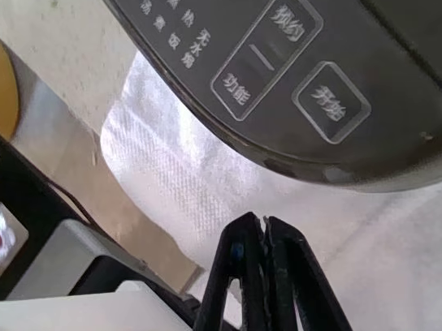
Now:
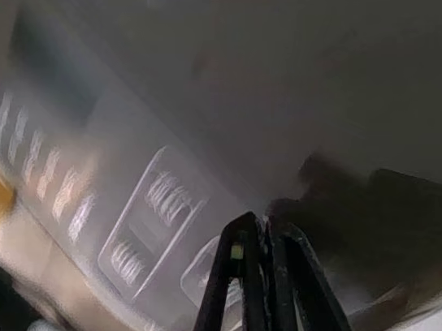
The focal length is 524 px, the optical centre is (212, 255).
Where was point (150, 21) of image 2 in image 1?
out of view
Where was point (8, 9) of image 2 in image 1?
out of view
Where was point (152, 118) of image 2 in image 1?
out of view
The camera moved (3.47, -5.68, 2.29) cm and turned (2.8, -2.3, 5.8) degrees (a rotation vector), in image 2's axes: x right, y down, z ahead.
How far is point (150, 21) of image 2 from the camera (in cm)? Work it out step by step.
In image 1: out of view, so can't triangulate
Depth ≈ 13.7 cm
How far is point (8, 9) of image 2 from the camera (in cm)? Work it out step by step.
In image 1: out of view, so can't triangulate
Depth ≈ 16.5 cm
